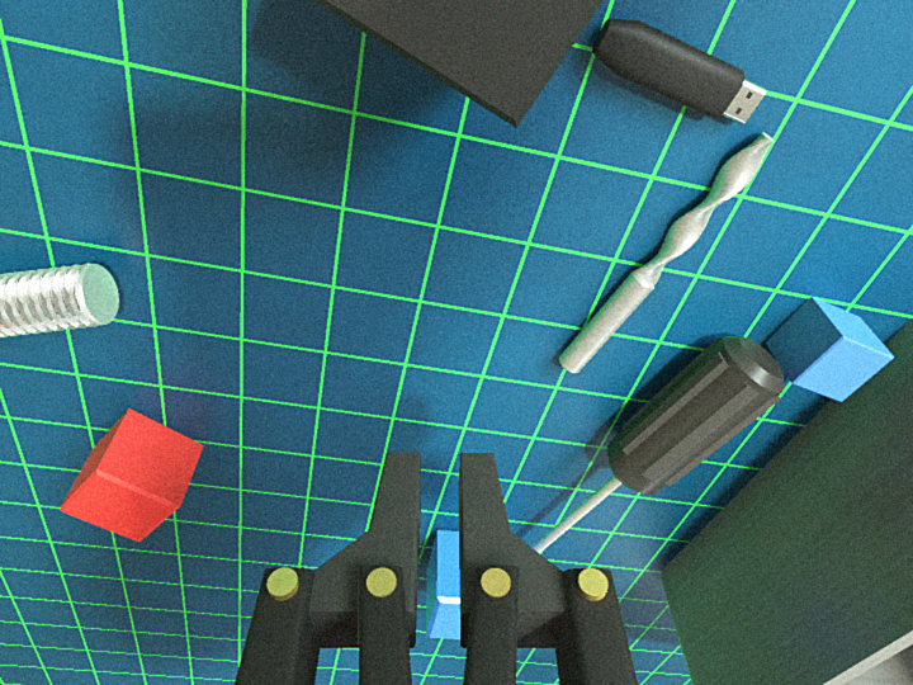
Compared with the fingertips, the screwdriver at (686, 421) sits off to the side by 7 centimetres to the right.
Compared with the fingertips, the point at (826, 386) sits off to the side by 11 centimetres to the right.
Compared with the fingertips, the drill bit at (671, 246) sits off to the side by 6 centimetres to the right.
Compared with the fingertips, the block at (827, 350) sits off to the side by 10 centimetres to the right.
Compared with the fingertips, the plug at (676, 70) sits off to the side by 5 centimetres to the right.
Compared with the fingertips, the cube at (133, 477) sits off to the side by 9 centimetres to the left.
